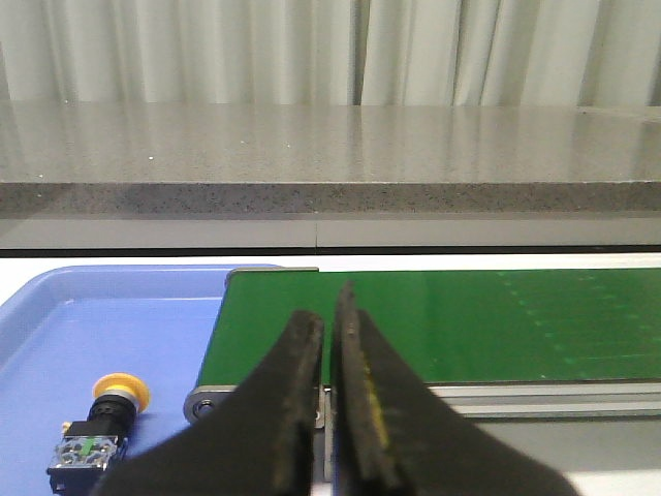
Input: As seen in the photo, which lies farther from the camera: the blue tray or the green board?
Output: blue tray
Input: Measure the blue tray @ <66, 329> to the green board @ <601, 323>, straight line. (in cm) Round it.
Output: 45
